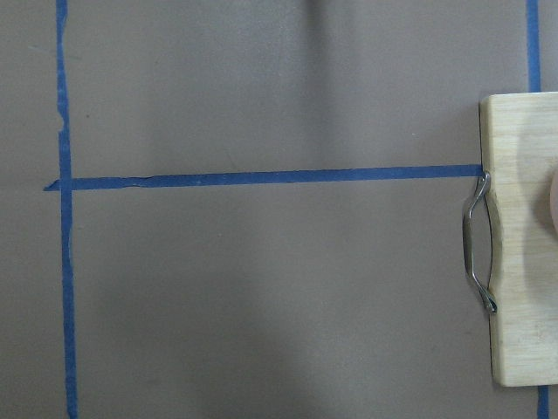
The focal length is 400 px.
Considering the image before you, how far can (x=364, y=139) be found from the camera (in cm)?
34.4

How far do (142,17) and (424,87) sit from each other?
0.248 meters

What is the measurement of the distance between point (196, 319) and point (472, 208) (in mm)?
252

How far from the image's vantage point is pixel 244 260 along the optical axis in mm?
345

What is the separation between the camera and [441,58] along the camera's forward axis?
34.3cm

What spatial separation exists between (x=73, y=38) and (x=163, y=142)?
11.8 centimetres

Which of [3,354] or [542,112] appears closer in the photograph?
[542,112]

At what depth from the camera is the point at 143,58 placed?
0.344 m

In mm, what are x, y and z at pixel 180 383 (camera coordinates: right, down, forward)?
(-84, 149, 346)

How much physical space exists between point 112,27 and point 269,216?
0.210 metres

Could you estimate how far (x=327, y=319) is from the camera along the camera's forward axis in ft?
1.131

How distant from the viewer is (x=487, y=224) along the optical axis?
0.342 meters

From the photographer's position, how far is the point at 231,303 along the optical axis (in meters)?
0.345

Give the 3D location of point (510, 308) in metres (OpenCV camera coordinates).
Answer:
(0.188, 0.081, 0.328)

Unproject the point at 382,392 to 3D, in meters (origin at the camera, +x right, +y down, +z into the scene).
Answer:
(0.089, 0.156, 0.345)

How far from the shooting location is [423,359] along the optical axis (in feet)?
1.129

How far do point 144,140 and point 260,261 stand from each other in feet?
0.470

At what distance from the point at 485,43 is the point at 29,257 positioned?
431 mm

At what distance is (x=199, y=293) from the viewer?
34.5 centimetres
